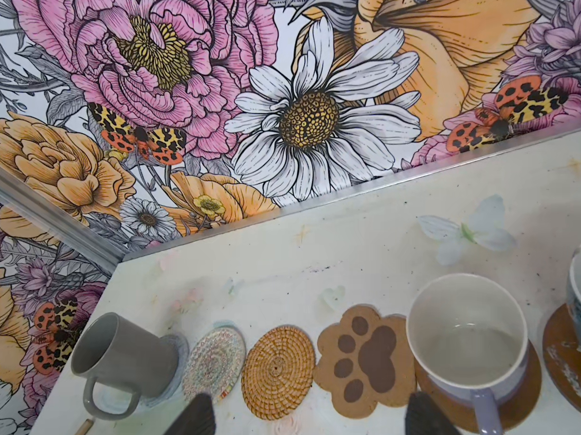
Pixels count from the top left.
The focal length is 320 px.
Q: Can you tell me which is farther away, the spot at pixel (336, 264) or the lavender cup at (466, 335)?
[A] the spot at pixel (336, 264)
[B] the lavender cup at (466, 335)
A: [A] the spot at pixel (336, 264)
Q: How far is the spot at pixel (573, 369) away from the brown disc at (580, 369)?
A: 0.5 centimeters
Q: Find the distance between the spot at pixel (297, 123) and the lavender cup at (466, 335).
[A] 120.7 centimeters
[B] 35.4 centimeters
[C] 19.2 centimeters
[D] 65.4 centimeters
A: [B] 35.4 centimeters
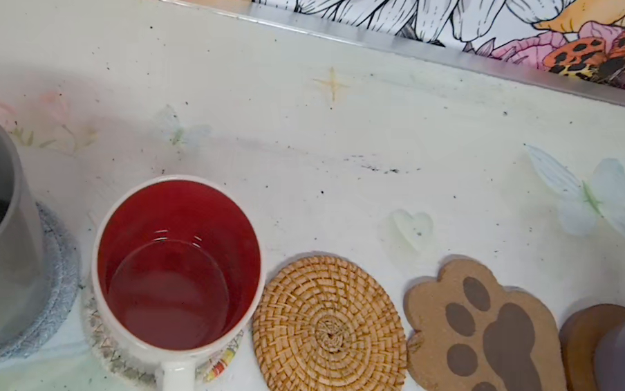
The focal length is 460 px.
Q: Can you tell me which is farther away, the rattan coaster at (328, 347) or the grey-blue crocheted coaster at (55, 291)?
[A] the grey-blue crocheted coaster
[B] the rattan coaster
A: [B] the rattan coaster
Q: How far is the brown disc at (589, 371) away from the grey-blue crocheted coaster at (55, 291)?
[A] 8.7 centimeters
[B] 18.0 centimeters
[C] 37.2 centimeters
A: [C] 37.2 centimeters
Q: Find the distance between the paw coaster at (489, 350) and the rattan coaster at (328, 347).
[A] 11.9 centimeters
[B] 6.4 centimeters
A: [A] 11.9 centimeters
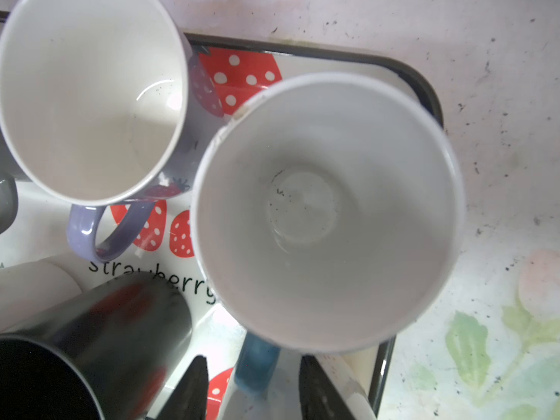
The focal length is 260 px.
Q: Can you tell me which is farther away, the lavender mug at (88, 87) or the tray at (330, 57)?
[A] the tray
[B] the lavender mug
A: [A] the tray
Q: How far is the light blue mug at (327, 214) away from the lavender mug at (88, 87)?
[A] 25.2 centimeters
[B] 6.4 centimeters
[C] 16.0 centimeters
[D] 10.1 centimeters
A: [C] 16.0 centimeters
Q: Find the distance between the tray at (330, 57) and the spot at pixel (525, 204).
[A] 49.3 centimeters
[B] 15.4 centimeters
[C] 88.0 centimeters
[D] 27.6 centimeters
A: [B] 15.4 centimeters
